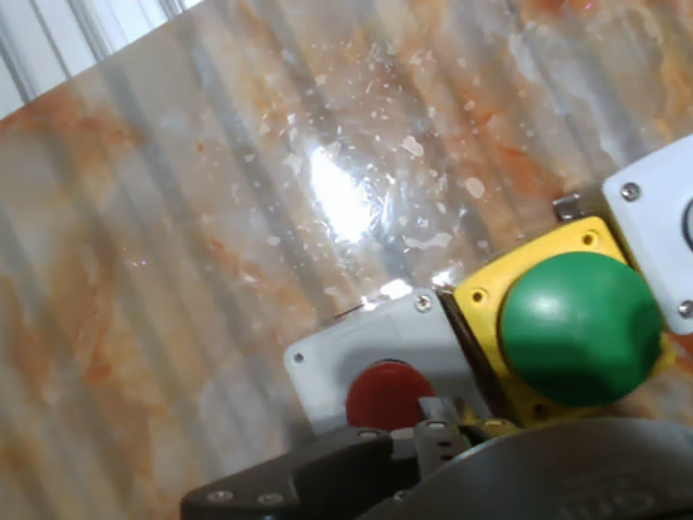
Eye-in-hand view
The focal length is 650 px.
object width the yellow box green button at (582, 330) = 6.0 centimetres
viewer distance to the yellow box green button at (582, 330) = 25.3 centimetres
